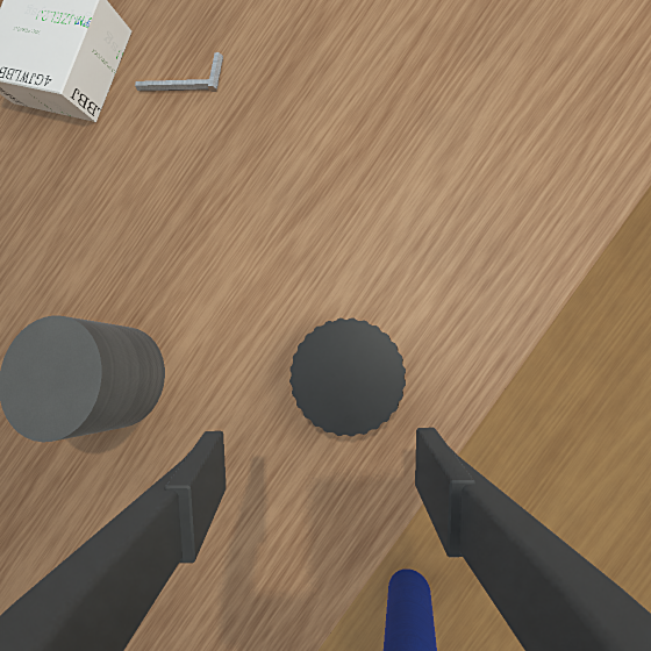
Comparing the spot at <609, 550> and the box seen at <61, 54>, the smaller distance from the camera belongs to the box seen at <61, 54>.
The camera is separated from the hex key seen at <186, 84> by 228 mm.
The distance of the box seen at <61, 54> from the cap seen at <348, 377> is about 263 mm.
